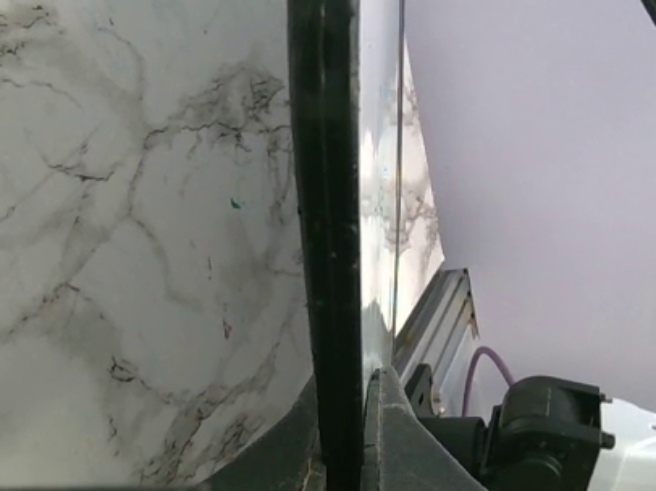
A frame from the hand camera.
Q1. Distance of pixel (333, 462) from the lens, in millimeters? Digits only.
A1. 86

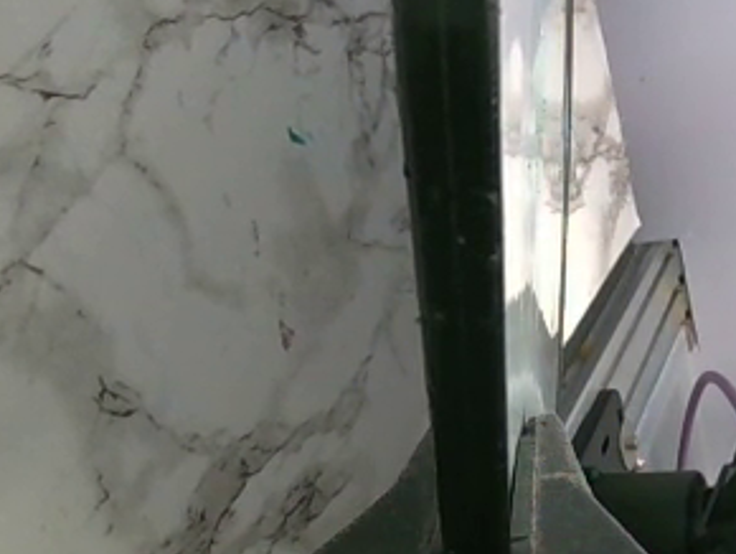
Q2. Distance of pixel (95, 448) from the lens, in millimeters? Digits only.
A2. 230

